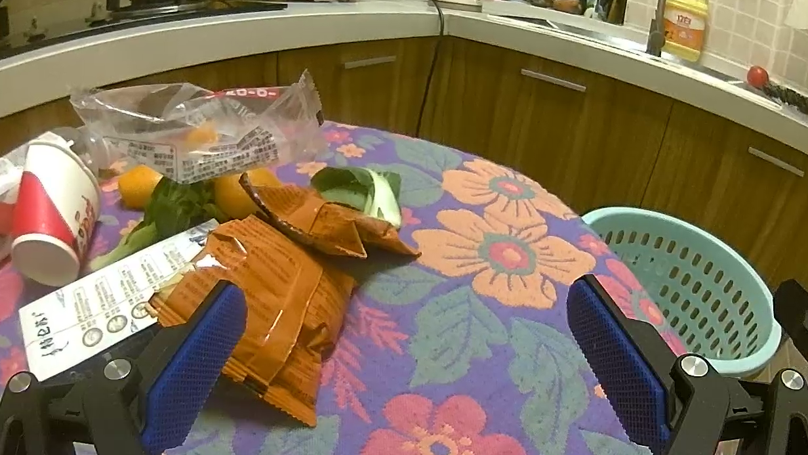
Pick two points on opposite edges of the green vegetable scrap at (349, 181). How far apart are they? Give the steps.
Actual size ≈ 6.2 cm
Opposite edges: (321, 170), (397, 201)
Apparent size = √((397 - 321)² + (201 - 170)²) = 82 px
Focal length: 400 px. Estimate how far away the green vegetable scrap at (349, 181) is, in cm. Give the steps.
Distance from the camera = focal length · actual size / apparent size = 400 · 6.2 / 82 = 30.2 cm
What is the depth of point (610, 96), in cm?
70.7
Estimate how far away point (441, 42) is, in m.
0.861
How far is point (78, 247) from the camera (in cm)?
18.5
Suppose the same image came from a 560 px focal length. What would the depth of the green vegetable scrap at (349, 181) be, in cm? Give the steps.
Distance from the camera = focal length · actual size / apparent size = 560 · 6.2 / 82 = 42.3 cm
